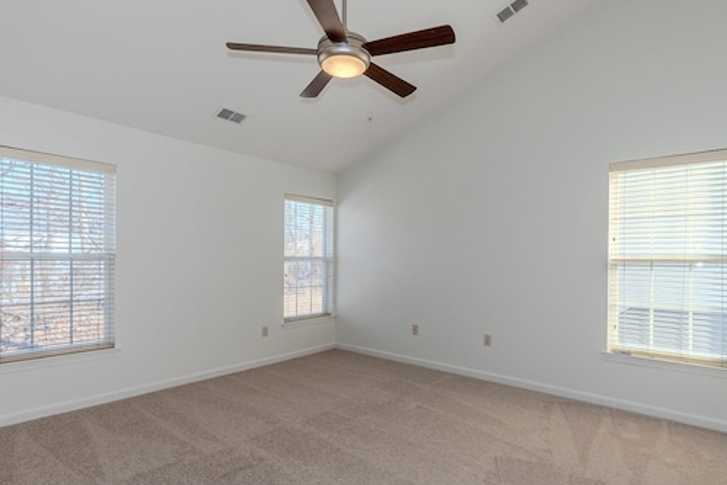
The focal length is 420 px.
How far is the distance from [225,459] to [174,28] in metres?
2.90

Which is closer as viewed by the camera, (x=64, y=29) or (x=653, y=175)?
(x=64, y=29)

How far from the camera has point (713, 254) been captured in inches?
124

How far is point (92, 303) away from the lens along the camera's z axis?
12.1ft

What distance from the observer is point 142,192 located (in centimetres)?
394

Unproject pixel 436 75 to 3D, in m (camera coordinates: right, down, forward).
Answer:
(0.72, -1.63, 4.17)

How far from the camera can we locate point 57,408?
3.41m

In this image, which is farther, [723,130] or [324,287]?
[324,287]

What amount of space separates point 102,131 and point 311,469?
323 centimetres

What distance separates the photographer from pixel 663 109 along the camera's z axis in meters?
3.36

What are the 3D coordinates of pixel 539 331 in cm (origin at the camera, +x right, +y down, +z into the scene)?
(170, 86, 398)

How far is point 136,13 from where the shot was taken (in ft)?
9.25

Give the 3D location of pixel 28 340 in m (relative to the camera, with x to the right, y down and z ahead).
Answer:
(-2.61, 0.77, 3.36)

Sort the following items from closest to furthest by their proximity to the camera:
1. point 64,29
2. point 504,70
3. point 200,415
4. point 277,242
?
point 64,29 < point 200,415 < point 504,70 < point 277,242

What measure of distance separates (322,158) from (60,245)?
9.35ft

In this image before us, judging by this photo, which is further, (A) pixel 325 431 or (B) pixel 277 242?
(B) pixel 277 242

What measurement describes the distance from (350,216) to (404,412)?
9.46ft

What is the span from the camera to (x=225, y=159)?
4.59m

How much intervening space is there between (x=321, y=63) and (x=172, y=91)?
1.98 m

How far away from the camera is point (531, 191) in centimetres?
408

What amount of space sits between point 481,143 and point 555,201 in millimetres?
1015

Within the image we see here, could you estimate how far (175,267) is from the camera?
4161 millimetres

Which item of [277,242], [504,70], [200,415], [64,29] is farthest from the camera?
[277,242]
